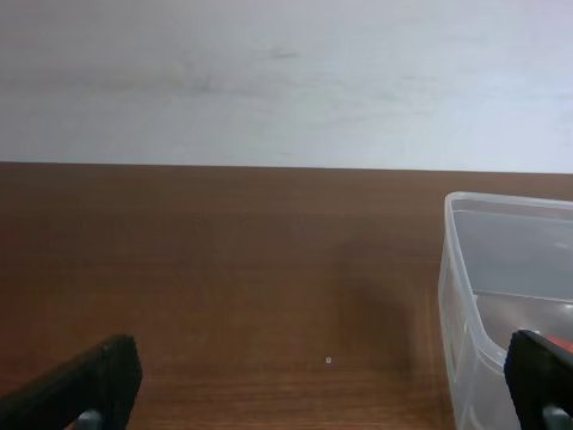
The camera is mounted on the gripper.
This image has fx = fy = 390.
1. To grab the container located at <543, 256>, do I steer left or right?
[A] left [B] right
B
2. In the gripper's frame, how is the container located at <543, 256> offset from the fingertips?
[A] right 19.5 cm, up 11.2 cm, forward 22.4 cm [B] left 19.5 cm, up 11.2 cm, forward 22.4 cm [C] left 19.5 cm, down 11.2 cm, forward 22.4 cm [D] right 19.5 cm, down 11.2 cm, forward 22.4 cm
D
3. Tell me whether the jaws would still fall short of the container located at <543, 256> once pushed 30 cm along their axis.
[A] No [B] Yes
A
